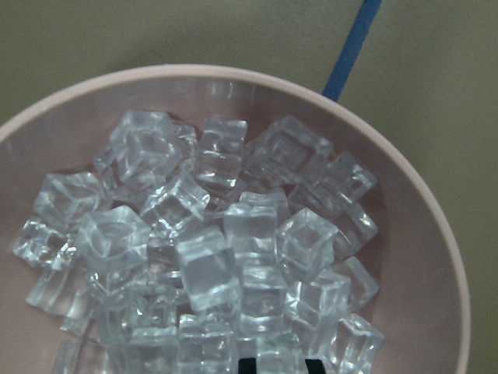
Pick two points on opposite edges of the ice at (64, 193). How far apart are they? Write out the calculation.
Real span ≈ 2.3 cm
Edge pixels: (52, 174), (81, 218)
Span in the image = sqrt((81 - 52)^2 + (218 - 174)^2) = 53 px
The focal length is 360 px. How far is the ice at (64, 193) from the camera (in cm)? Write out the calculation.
Distance = focal length * real span / span in the image = 360 * 2.3 / 53 = 15.6 cm
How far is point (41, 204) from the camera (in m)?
0.158
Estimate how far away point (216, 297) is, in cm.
13.8
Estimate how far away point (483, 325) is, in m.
0.240
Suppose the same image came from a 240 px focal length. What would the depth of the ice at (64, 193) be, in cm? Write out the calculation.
Distance = focal length * real span / span in the image = 240 * 2.3 / 53 = 10.4 cm
